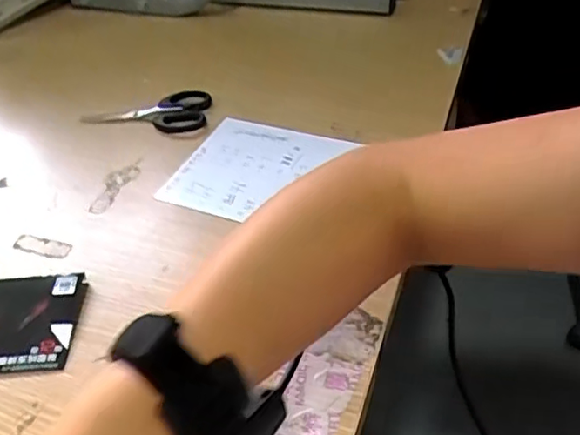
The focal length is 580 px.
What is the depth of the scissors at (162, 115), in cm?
58.2
